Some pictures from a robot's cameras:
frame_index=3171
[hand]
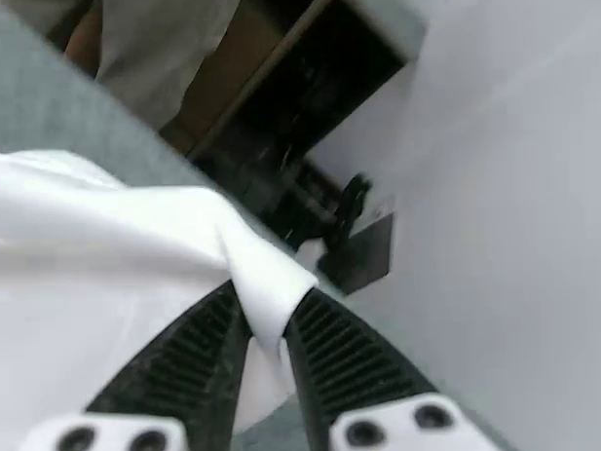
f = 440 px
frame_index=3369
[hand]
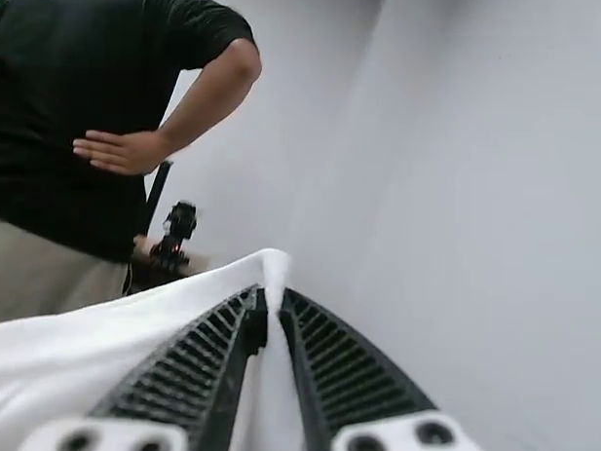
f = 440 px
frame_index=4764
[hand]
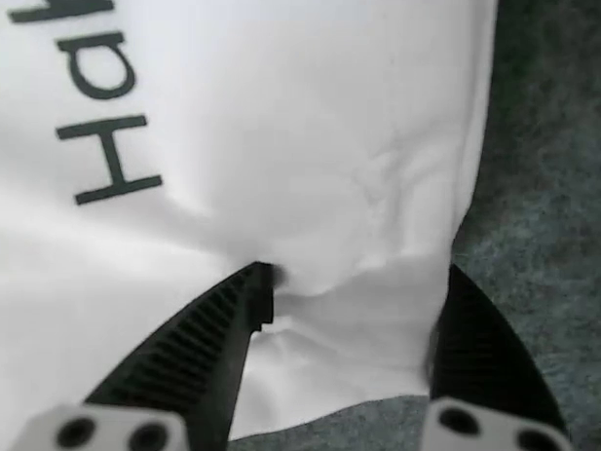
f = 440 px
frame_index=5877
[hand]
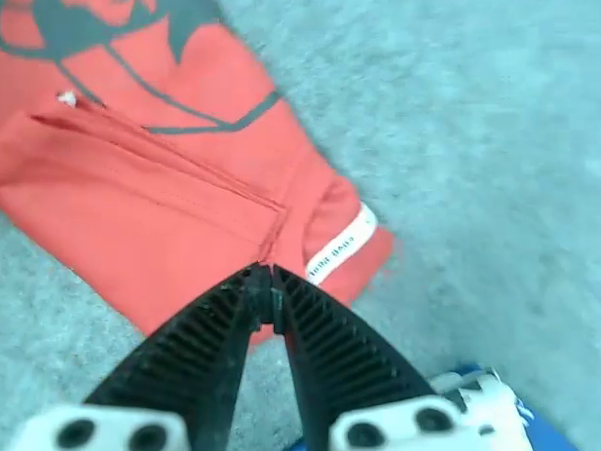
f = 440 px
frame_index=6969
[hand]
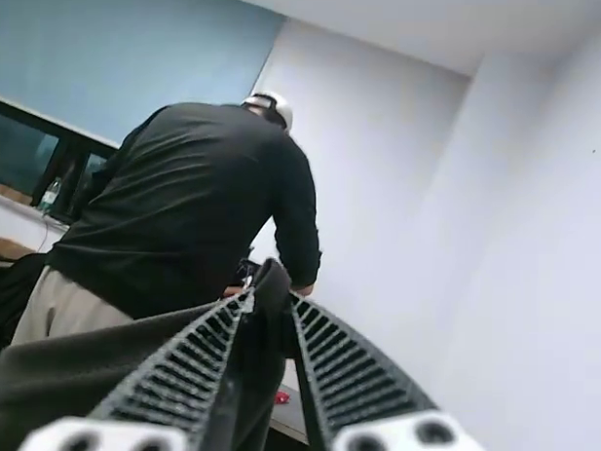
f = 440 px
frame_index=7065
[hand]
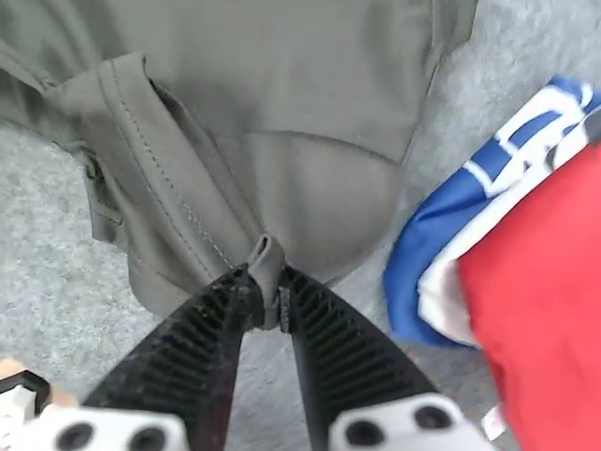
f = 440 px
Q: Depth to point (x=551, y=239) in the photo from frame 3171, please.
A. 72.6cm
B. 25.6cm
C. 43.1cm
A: A
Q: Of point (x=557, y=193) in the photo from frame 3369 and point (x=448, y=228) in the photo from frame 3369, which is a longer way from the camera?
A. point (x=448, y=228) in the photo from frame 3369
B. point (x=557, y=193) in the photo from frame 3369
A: A
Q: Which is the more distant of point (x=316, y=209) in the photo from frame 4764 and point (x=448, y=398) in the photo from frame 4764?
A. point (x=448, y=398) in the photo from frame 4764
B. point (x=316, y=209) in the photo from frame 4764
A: B
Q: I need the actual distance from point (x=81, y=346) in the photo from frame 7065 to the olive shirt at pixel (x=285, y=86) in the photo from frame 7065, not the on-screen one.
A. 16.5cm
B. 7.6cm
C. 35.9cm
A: A
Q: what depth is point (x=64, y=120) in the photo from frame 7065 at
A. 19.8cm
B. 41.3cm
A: A
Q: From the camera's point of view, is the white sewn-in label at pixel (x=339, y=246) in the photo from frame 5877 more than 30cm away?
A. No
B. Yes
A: A
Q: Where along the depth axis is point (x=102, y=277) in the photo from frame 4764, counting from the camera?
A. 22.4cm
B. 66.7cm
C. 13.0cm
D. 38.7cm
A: C
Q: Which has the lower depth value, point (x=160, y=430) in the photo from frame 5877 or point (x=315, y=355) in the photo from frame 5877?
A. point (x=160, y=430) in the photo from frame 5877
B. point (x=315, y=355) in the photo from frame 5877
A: A
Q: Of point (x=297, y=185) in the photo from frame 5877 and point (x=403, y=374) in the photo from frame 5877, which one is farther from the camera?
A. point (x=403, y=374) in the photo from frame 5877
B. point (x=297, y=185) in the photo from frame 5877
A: B
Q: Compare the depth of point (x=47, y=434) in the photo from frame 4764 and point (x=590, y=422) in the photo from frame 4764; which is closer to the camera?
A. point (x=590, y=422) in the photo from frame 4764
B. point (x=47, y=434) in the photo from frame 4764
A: B
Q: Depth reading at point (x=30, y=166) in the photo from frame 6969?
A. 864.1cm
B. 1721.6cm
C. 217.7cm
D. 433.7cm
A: C
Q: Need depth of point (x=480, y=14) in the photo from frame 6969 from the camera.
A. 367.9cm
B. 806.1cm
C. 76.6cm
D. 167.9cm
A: D
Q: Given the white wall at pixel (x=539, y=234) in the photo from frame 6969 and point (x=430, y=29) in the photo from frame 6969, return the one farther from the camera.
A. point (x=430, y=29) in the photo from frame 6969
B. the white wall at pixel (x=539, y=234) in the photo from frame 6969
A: A
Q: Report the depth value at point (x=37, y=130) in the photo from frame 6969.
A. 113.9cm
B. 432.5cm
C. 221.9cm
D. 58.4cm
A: C
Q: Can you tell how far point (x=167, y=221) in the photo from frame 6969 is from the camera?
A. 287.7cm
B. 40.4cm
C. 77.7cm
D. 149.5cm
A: C
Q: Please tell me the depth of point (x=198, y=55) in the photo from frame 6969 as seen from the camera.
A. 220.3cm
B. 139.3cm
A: A
